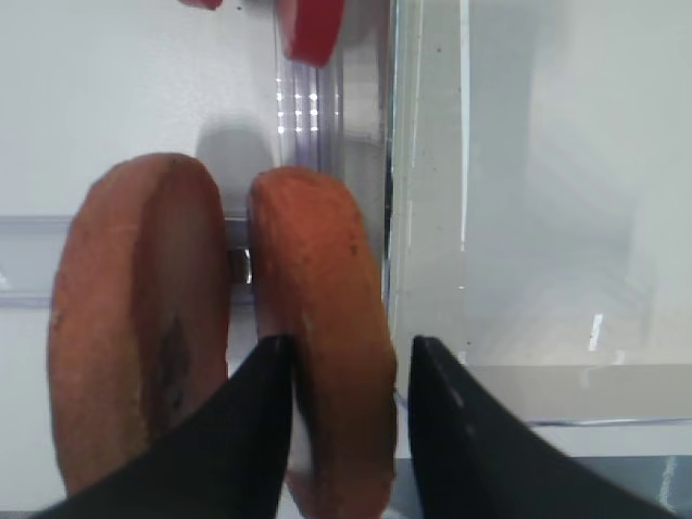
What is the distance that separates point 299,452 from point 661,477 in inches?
7.59

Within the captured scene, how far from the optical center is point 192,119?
0.577 feet

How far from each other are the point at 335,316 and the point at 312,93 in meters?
0.098

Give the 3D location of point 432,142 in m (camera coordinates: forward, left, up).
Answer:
(0.181, -0.030, 0.040)

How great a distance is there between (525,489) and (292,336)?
0.060 meters

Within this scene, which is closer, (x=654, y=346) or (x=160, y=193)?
(x=160, y=193)

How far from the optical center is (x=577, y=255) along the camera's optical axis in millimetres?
197

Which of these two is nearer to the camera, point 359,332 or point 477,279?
point 359,332

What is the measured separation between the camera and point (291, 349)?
0.116 meters

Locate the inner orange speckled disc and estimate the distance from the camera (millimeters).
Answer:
(325, 303), 102 millimeters

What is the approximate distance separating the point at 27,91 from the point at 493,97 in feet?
0.500

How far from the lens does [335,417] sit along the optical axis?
10.2cm

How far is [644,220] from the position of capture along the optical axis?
19.3cm

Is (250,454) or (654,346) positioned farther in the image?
(654,346)

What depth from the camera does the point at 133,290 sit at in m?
0.099

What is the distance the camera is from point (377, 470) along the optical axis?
10.9 centimetres

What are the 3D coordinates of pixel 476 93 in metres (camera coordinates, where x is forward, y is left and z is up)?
(0.176, -0.044, 0.055)

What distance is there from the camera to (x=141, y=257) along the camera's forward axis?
0.102 m

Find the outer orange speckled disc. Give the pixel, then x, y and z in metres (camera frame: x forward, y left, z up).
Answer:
(134, 324), at (0.099, 0.039, -0.012)
